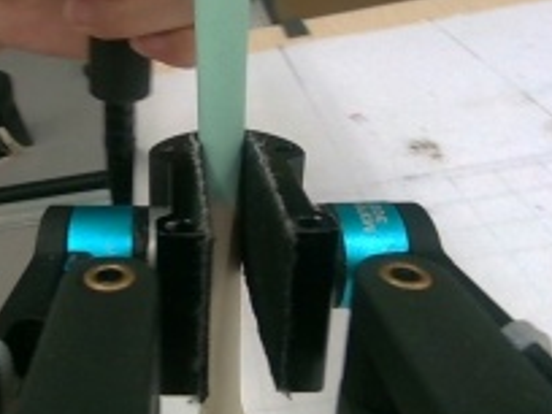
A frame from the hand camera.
Operator: what depth is point <158, 133> at
Robot: About 0.398 meters.
Operator: What's the distance to point <312, 106> from the camera position?
Robot: About 0.407 meters.
Operator: Who's closer to the camera, point <277, 96> or point <277, 323>?
Robot: Point <277, 323>.
Operator: the depth at point <366, 285>?
Robot: About 0.072 meters.
Operator: What is the distance between point <277, 96> and point <312, 106>, measured point to point?
Robot: About 0.030 meters.
